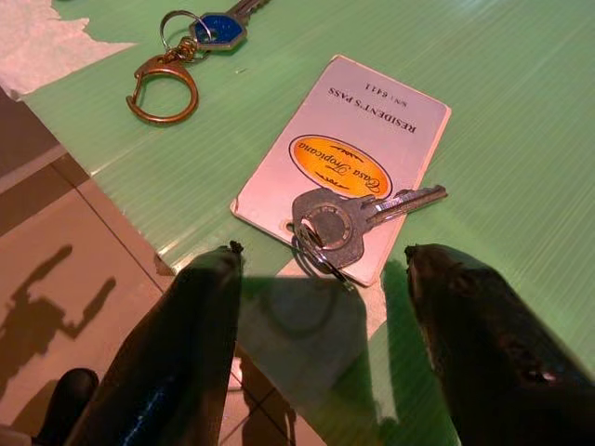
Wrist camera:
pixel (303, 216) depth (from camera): 12.1 centimeters
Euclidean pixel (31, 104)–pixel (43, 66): 1.7 centimeters
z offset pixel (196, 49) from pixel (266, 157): 2.0 centimeters
